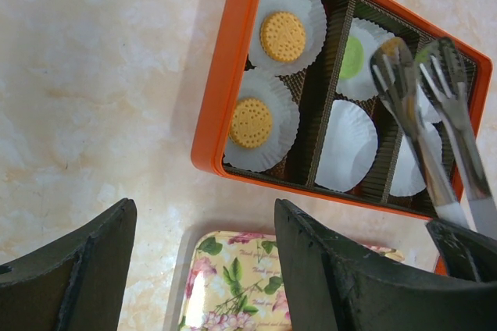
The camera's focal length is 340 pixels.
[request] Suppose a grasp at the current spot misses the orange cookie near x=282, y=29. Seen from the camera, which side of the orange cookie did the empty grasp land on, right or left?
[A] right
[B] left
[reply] [B]
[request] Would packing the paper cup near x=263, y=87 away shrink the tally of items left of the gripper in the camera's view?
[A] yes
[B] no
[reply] [B]
